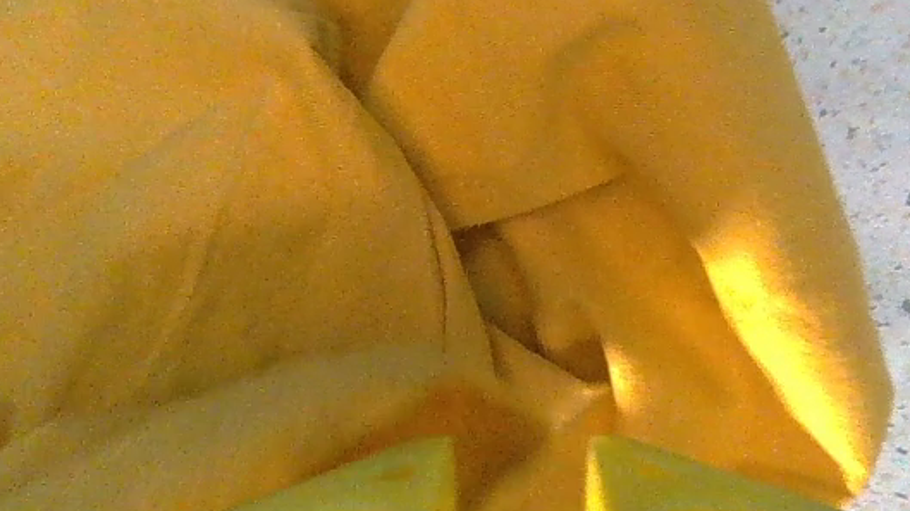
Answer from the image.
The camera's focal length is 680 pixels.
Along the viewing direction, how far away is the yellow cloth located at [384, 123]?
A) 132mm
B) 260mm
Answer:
A
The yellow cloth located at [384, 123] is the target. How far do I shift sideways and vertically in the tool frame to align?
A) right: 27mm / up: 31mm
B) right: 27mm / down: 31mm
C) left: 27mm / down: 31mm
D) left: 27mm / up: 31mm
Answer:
D
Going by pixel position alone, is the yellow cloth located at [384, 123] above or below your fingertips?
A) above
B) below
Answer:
A
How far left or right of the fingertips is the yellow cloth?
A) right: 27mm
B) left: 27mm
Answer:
B
